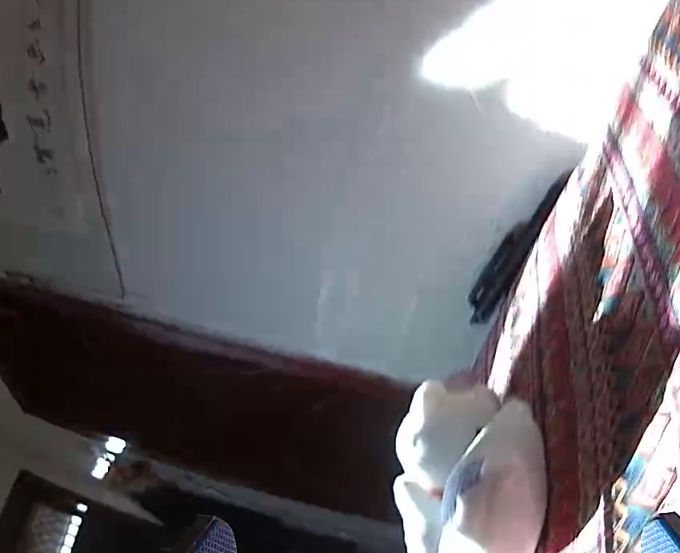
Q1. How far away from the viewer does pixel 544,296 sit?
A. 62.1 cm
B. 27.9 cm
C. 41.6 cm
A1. A. 62.1 cm

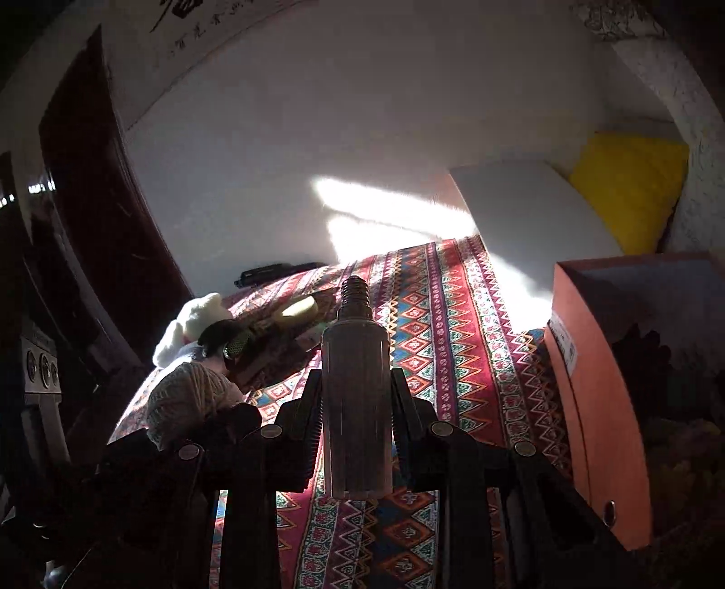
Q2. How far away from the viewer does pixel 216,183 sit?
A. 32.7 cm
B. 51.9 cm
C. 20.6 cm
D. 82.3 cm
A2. D. 82.3 cm

